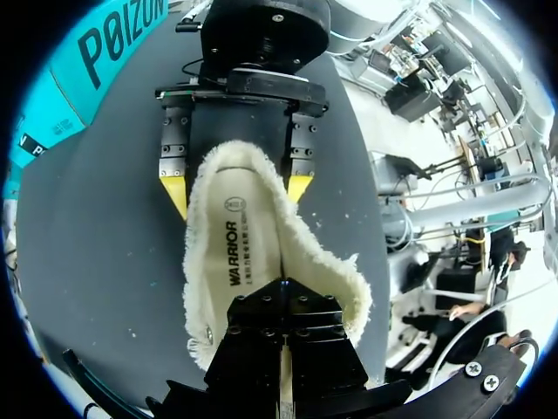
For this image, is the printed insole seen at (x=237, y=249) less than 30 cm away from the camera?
Yes.
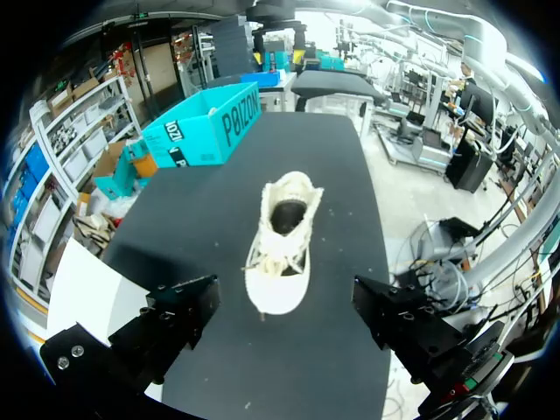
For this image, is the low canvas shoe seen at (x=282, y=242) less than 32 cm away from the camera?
Yes.
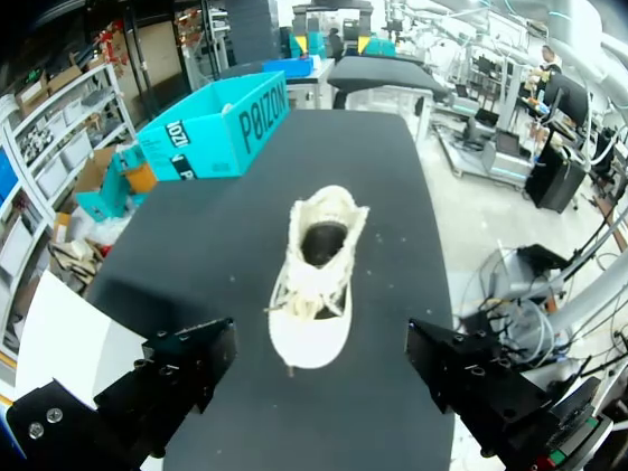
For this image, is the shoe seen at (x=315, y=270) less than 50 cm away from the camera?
Yes.
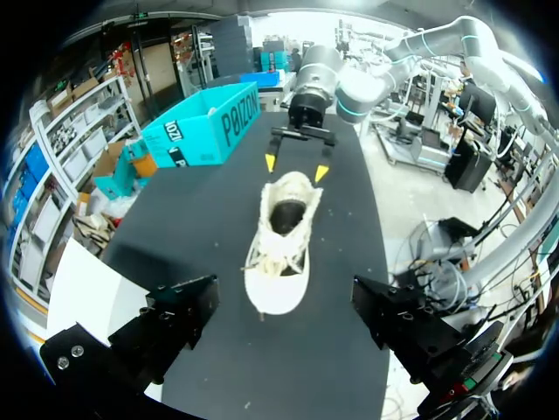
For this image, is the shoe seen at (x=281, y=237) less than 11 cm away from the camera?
No.
